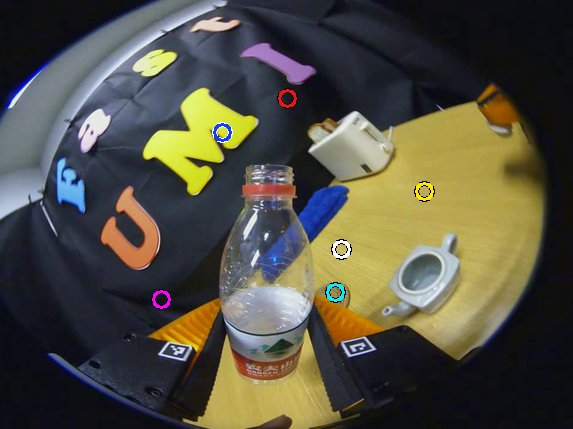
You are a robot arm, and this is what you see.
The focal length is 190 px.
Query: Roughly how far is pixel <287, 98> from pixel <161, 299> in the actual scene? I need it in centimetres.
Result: ~93.5cm.
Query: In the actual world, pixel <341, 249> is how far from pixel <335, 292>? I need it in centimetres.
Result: ~10.6cm.
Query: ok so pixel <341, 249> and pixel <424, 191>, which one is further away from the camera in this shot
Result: Pixel <341, 249>.
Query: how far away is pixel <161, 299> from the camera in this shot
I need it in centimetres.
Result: ~54.5cm.
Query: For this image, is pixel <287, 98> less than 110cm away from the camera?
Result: Yes.
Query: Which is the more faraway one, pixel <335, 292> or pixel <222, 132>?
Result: Pixel <222, 132>.
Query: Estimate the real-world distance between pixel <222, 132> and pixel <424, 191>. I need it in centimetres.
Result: ~56.8cm.
